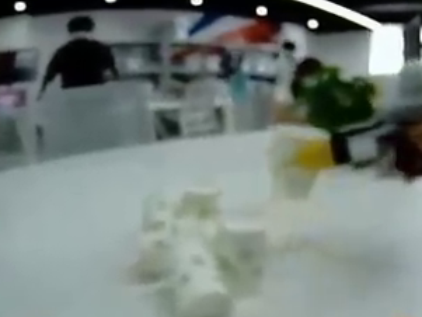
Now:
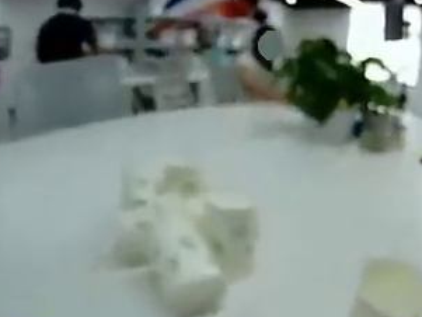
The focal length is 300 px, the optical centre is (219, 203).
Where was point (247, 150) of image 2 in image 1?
[266, 176]
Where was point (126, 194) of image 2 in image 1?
[147, 216]
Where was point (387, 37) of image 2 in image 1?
[406, 59]
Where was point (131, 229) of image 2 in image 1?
[149, 248]
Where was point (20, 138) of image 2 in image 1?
[47, 159]
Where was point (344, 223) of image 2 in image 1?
[354, 246]
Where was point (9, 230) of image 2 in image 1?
[34, 245]
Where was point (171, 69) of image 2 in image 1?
[196, 94]
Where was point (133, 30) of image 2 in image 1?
[159, 55]
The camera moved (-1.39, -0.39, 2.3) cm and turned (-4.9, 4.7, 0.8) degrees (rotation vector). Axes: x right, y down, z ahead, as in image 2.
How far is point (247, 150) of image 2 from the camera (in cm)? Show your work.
Same point in image 1: (266, 176)
Lens distortion: small
Without the rotation = (266, 176) rotated by (4.9, -4.7, -0.8) degrees = (241, 150)
Shift in x = 241 − 247 = -6 px, too small to triangulate
Estimated depth ≈ 72.7 cm
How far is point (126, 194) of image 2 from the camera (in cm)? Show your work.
Same point in image 1: (147, 216)
Lens distortion: small
Without the rotation = (147, 216) rotated by (4.9, -4.7, -0.8) degrees = (120, 192)
Shift in x = 120 − 126 = -6 px, too small to triangulate
Estimated depth ≈ 39.3 cm
